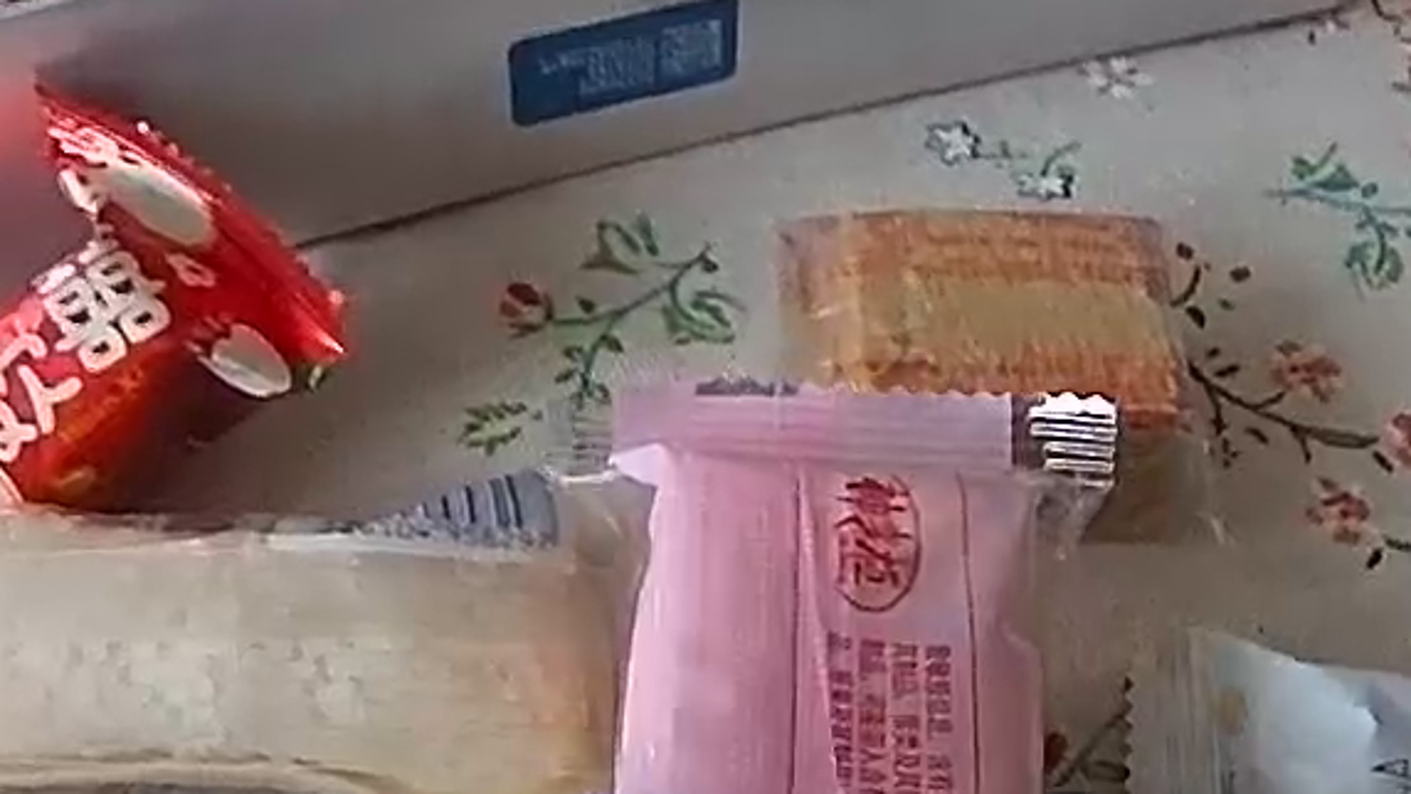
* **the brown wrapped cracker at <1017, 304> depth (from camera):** 0.205 m
